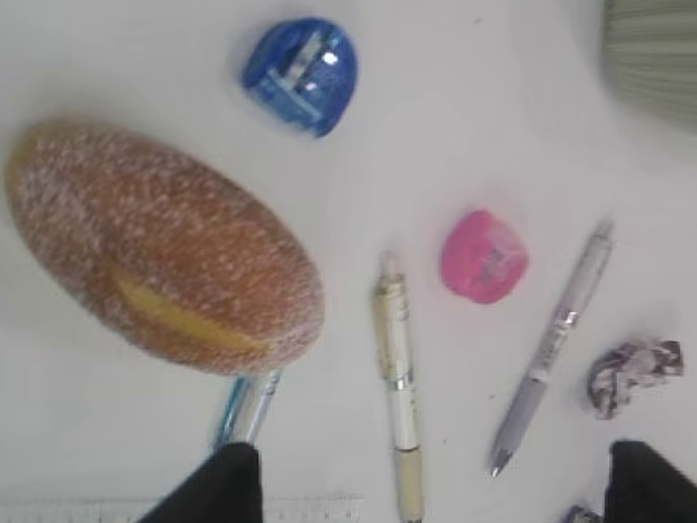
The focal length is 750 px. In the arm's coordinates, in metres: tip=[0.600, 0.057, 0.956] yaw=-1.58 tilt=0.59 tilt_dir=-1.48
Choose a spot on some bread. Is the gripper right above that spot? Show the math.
Bread: pixel (165, 248)
Spot straight below the gripper: (185, 287)
Error right in the picture ≈ -0.004 m
Error up in the picture ≈ 0.013 m
Picture right, in the arm's axes = (cos(yaw), sin(yaw)) = (cos(-1.58), sin(-1.58)) = (-0.009, -1.000)
Picture up, in the arm's axes = (-sin(yaw), cos(yaw)) = (1.000, -0.009)
Move = error right × picture right + error up × picture up = -0.004 × (-0.009, -1.000) + 0.013 × (1.000, -0.009) = (0.013, 0.004) m
New position = tip + move = (0.600, 0.057) + (0.013, 0.004) = (0.613, 0.061) m
Distance to move = √(0.013² + 0.004²) = 0.014 m
Lined up (within 0.02 m)? 0.014 < 0.02, so yes
